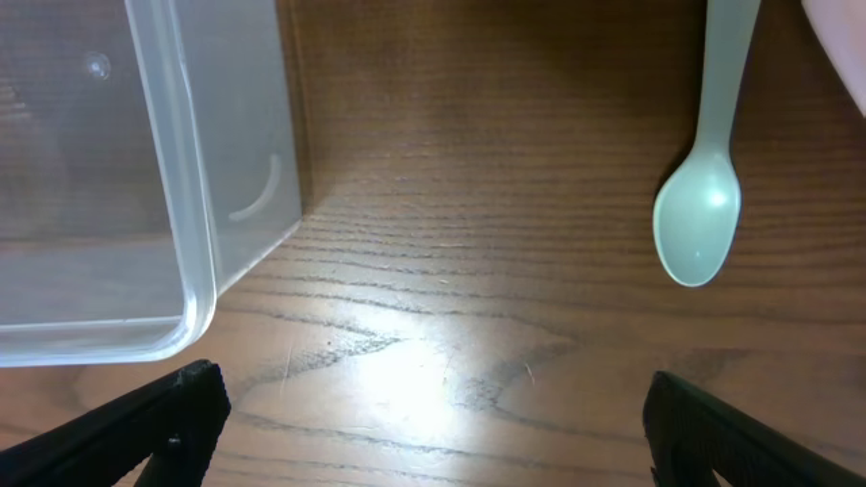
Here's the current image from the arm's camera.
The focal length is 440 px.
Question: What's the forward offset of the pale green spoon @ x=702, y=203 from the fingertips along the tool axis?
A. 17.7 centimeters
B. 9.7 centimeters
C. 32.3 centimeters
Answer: B

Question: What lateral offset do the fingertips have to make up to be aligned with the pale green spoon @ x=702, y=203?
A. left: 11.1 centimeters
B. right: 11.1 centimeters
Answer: B

